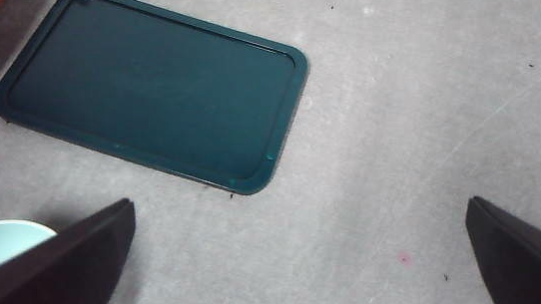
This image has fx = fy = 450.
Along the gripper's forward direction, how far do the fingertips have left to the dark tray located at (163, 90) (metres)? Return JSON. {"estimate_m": 0.308}
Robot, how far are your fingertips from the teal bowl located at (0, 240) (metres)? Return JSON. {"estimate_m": 0.315}
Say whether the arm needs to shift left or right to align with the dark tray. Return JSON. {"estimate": "left"}
